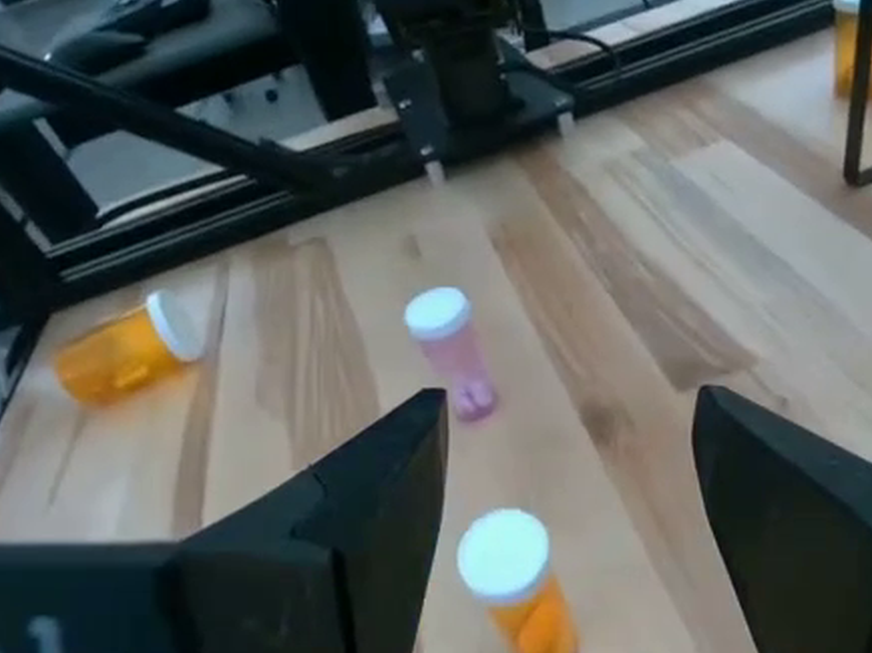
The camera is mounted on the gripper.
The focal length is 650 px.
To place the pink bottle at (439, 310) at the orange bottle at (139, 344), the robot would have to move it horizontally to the left in the image.
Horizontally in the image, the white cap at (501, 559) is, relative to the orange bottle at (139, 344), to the right.
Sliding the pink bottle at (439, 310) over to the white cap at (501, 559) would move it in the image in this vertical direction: down.
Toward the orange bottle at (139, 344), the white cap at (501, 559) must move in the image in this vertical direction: up.
